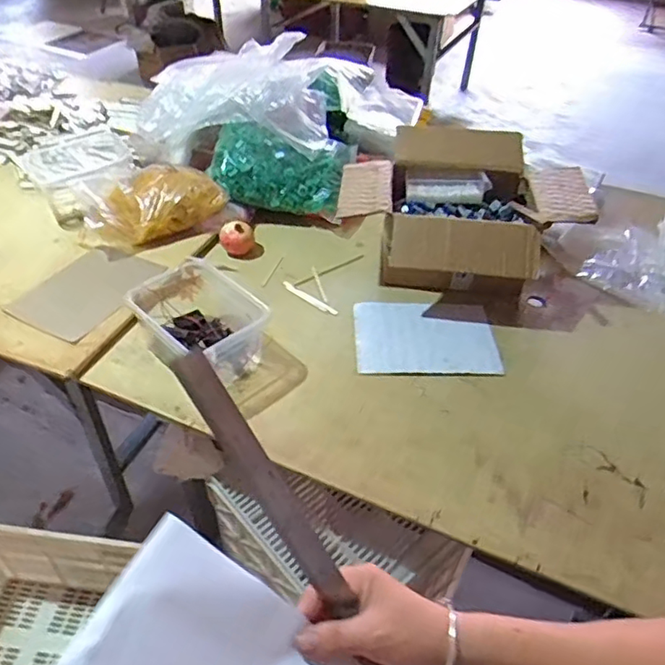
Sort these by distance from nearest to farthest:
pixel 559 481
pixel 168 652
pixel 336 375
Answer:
pixel 168 652, pixel 559 481, pixel 336 375

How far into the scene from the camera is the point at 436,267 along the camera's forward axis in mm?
1214

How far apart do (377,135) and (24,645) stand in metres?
1.590

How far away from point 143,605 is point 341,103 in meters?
1.590

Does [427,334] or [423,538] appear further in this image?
[427,334]

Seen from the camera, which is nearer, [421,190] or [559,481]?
[559,481]

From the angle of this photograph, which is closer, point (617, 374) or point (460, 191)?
point (617, 374)

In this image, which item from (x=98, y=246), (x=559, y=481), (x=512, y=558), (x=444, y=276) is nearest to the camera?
(x=512, y=558)

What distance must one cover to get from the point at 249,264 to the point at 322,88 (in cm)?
68.1

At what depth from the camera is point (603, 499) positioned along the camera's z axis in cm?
93.7

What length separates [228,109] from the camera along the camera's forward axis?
1536mm

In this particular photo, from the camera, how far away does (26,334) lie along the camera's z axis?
115.9 cm

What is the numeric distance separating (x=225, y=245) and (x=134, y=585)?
42.50 inches

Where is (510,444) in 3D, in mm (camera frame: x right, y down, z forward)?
(314, 197, 1028)

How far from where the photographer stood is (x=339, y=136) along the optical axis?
1.746 m

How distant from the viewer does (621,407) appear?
115.2cm

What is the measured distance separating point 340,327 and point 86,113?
1.240 metres

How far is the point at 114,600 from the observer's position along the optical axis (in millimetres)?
393

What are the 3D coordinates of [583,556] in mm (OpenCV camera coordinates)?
(372, 331, 864)

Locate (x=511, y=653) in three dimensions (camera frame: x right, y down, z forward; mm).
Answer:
(133, 239, 436)

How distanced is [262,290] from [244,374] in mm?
256

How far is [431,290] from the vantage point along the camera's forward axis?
4.314 feet

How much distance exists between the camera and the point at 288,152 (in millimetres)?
1503
